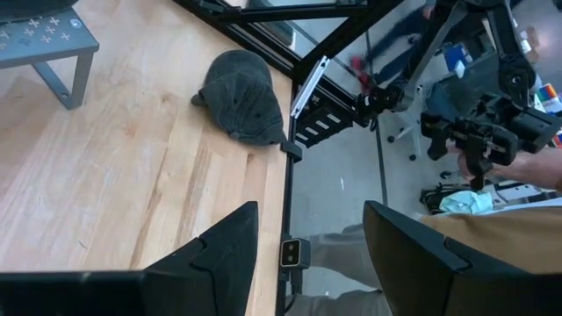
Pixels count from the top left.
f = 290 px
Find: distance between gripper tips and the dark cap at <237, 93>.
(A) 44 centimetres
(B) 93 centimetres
A
